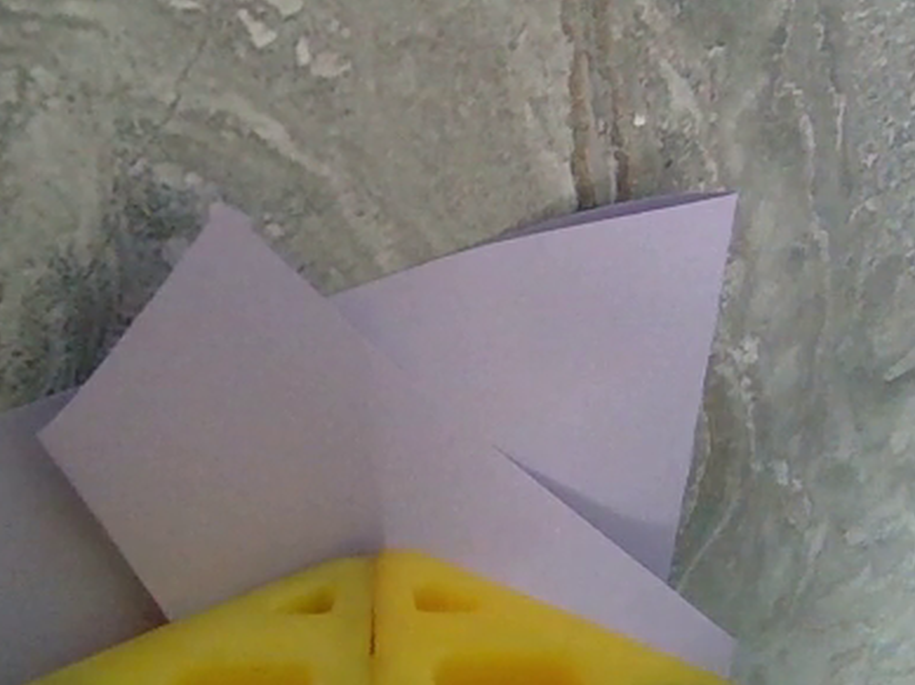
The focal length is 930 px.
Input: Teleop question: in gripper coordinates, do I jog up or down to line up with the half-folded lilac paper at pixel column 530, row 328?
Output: up
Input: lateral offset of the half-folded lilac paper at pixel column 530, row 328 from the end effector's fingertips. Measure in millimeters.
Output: right: 17 mm
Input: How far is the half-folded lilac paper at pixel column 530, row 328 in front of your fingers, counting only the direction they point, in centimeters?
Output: 1.3 cm
